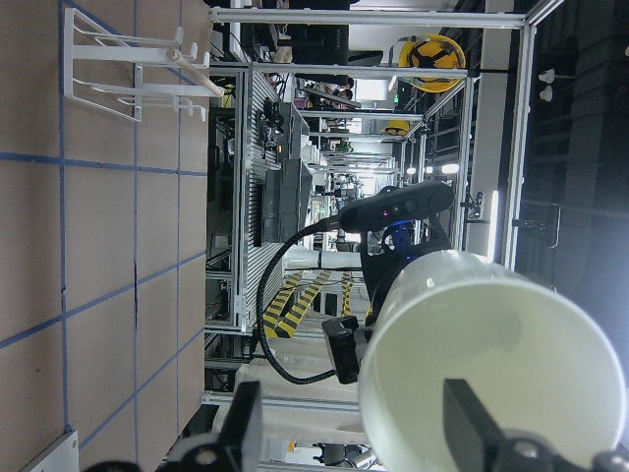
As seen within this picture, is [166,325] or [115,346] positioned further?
[166,325]

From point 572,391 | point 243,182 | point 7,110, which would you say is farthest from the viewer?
point 243,182

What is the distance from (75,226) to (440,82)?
5.972 feet

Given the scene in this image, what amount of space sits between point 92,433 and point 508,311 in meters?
0.83

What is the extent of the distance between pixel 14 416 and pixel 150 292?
17.28 inches

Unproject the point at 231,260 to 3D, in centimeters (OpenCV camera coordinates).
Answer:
(-38.4, 9.9, 204.1)

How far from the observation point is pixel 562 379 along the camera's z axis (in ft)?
0.81

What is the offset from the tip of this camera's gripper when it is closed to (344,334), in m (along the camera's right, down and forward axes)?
(0.008, 0.016, 0.186)

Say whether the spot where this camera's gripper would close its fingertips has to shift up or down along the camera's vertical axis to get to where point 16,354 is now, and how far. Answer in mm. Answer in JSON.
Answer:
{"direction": "down", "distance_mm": 101}

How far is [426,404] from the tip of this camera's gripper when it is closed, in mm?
113

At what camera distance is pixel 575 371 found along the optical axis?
239 mm

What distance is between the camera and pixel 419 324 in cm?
25.9

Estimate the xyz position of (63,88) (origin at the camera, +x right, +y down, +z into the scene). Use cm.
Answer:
(-38.3, -22.4, 68.5)

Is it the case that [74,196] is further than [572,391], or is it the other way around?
[74,196]

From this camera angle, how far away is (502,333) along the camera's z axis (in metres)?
0.25

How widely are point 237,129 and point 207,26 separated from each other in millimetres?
650

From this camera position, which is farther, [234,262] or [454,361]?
[234,262]

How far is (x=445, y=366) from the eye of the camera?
26.2 cm

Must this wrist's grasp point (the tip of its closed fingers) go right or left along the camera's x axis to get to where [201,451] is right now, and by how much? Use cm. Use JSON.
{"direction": "left", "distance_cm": 4.0}

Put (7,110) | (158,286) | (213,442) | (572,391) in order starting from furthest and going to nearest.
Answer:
(158,286), (7,110), (572,391), (213,442)

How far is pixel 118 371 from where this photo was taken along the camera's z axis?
0.90m

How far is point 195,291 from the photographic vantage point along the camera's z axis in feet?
4.42

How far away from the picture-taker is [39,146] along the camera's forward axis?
0.64m

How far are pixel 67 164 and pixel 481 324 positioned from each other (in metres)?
0.68

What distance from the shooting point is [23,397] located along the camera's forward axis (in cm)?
63.4

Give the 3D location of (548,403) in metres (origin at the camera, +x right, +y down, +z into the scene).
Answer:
(0.127, 0.091, 0.250)

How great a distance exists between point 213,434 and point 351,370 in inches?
9.46
